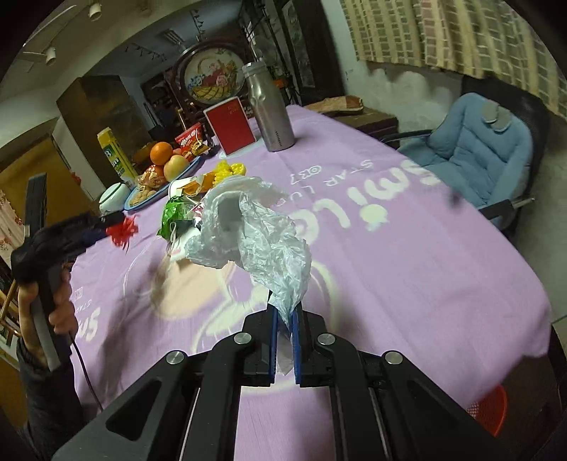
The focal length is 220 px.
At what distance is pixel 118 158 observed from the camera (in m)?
0.539

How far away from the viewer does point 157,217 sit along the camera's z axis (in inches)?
16.90

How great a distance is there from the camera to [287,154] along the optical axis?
422mm

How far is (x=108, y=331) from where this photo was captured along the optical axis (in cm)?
24.0

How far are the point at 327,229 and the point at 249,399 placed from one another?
7.61 inches

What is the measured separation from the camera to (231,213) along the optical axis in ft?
0.369

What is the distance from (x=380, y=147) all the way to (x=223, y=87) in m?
0.490

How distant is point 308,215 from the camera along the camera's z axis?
0.273 metres

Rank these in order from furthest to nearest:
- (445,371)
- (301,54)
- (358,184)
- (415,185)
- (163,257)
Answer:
(301,54)
(163,257)
(358,184)
(415,185)
(445,371)

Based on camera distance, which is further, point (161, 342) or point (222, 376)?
point (161, 342)

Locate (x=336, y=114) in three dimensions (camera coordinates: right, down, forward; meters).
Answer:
(0.337, -0.837, 1.225)

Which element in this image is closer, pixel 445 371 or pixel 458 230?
pixel 445 371

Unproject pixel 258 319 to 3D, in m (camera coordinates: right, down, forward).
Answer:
(-0.011, 0.033, 0.089)

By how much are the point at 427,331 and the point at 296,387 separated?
11.3cm

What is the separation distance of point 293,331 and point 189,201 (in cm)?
29.7

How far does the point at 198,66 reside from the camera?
43.7 cm

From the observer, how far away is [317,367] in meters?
0.067
